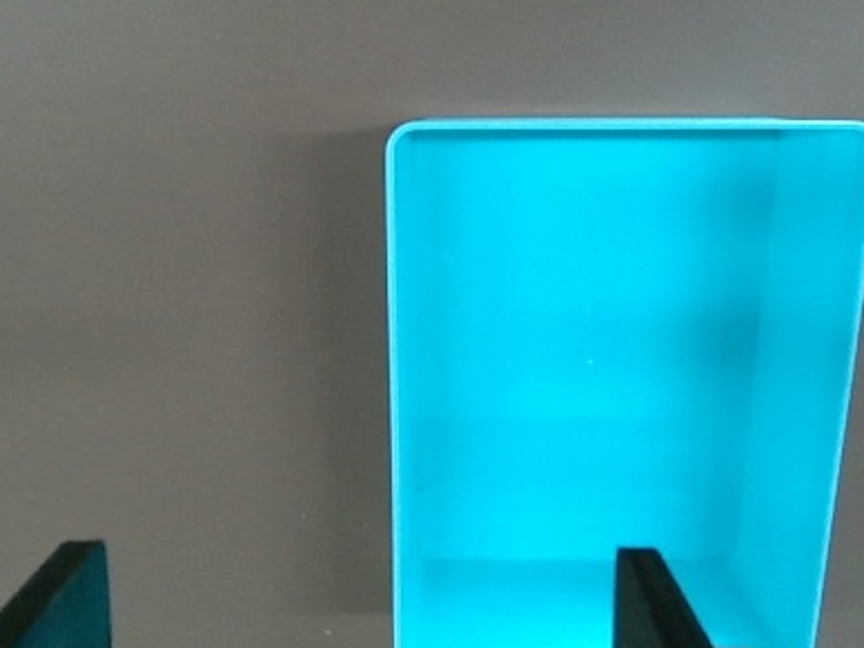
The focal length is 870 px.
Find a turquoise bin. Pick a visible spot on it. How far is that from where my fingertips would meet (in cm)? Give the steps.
Where the fingertips would meet: pixel (369, 566), depth: about 16.4 cm
Turquoise bin: pixel (626, 295), depth: about 53.7 cm
Ahead = object depth - fingertip depth = 53.7 - 16.4 = 37.3 cm
Right of the fingertips: about 13.5 cm
Down from the fingertips: about -3.4 cm
Straight-line distance = sqrt(ahead^2 + right^2 + down^2) = sqrt(37.3^2 + 13.5^2 + (-3.4)^2) = 39.8 cm
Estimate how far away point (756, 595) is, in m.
0.542
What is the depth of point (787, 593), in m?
0.507
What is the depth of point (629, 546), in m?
0.579
